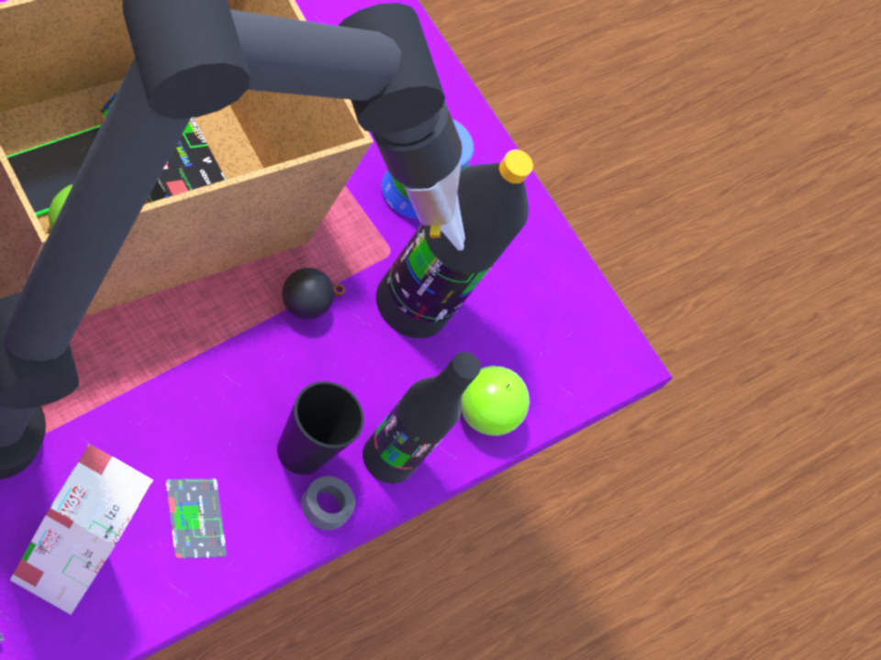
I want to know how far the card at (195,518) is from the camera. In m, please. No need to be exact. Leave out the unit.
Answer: 2.3
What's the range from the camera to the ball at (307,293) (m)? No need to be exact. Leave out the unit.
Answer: 2.4
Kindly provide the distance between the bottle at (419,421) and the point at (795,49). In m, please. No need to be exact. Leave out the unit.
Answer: 1.8
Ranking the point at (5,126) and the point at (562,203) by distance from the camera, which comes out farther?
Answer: point at (562,203)
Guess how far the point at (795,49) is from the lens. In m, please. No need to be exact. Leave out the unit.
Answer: 3.9
